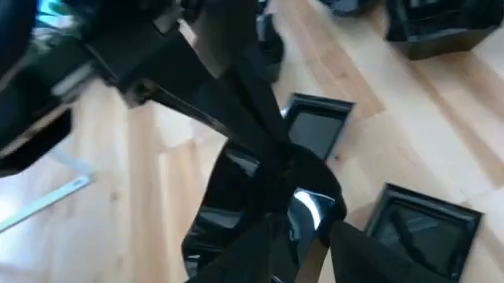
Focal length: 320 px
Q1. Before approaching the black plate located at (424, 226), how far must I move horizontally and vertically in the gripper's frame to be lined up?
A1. Right 91 mm; down 46 mm

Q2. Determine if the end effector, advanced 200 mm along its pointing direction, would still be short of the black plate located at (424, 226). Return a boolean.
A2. False

